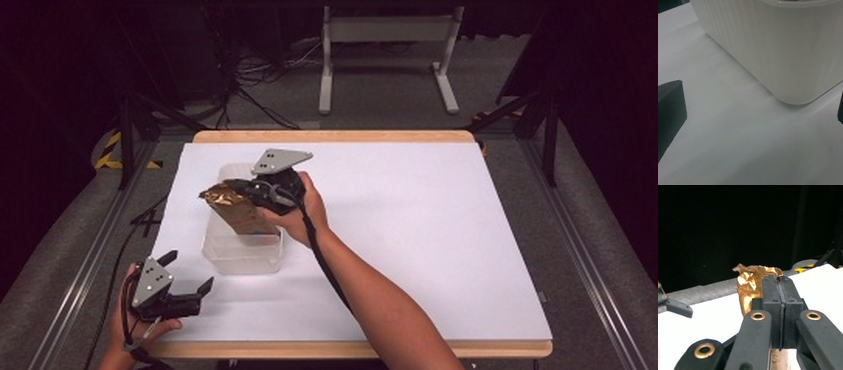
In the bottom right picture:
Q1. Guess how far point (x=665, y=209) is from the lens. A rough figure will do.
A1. 0.81 m

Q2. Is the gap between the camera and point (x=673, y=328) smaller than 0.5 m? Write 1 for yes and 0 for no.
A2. 1

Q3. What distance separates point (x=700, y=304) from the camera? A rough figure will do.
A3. 0.36 m

